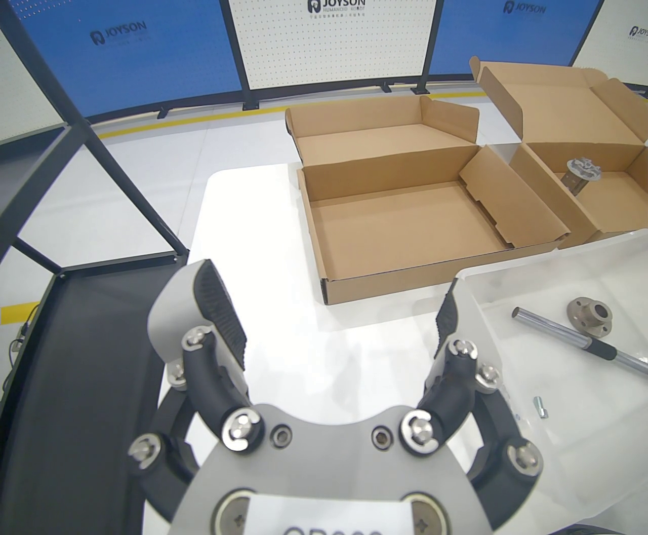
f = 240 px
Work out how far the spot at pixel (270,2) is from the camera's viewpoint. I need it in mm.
Around 1229 mm.
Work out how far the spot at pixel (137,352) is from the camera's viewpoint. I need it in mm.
Around 423 mm.
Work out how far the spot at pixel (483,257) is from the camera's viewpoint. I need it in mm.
Around 290 mm.
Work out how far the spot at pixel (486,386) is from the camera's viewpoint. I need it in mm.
Around 77 mm.
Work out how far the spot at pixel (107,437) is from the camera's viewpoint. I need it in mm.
Around 334 mm.
